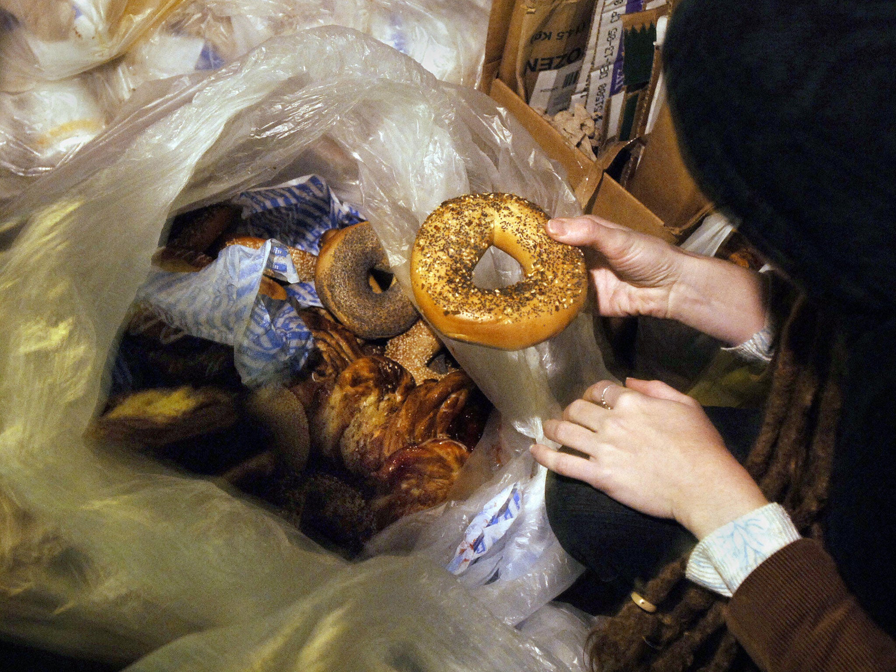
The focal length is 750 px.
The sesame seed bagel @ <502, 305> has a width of 10.7 centimeters.
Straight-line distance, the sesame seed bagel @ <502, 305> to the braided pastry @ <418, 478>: 18.2 centimeters.
